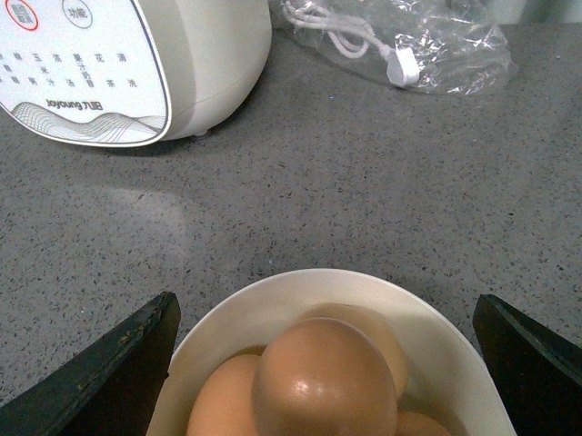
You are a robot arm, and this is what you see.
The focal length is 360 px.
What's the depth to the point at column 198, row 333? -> 13.7 cm
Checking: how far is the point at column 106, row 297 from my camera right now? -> 20.8 cm
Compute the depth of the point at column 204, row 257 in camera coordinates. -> 22.2 cm
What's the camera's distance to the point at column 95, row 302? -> 20.7 cm
